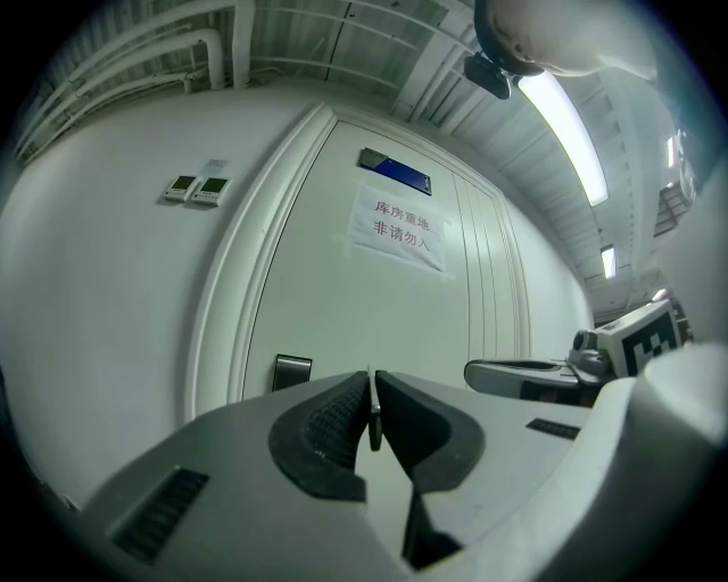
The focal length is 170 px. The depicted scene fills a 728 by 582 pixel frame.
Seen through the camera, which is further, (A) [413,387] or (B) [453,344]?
(B) [453,344]

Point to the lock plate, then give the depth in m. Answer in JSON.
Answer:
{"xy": [292, 372], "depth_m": 0.300}

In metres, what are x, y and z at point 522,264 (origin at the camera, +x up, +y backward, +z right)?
(0.122, -0.675, 0.768)

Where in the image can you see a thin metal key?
[374,412]

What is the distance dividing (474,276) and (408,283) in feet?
0.94

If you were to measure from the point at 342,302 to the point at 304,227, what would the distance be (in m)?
0.20

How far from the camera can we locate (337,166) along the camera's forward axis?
465 mm

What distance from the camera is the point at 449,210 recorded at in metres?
0.58

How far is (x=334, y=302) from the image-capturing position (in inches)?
14.57

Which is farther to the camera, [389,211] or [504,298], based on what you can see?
[504,298]

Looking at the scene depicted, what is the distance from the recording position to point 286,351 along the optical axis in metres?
0.31

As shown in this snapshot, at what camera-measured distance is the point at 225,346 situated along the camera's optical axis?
0.26 m

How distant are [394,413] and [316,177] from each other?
547mm

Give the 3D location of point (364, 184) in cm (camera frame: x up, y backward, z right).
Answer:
(31.9, -47.7, -0.9)

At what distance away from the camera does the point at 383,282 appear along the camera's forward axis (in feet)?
1.38

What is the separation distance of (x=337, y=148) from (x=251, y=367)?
2.240ft

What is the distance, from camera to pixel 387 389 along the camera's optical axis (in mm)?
89

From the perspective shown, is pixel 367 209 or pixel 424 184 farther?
pixel 424 184

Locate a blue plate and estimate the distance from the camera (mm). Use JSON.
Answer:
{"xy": [394, 173], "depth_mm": 531}

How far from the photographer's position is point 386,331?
393mm
